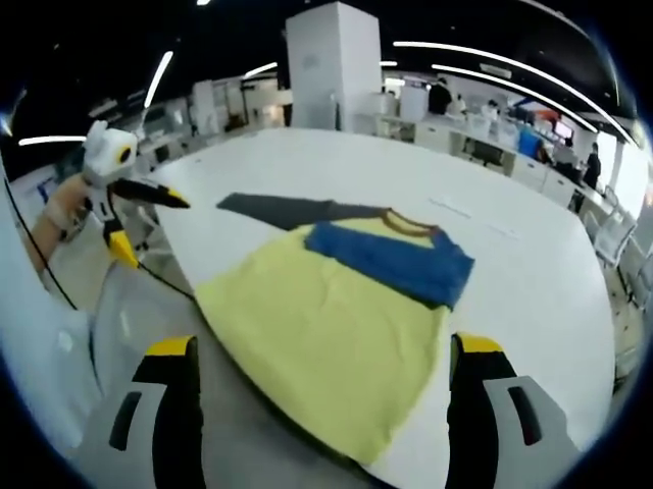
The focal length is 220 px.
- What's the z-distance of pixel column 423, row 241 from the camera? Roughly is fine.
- around 403 millimetres
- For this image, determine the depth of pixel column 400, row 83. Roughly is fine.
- around 4527 millimetres
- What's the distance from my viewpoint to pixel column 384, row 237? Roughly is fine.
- around 421 millimetres
